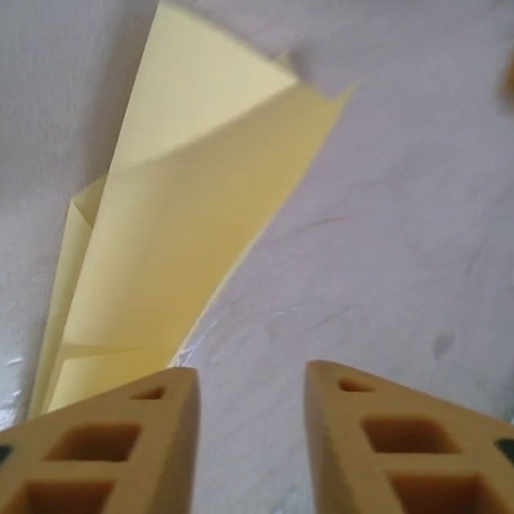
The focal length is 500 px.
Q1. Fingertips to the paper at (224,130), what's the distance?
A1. The paper at (224,130) sits 4.0 in from the gripper's fingertips.

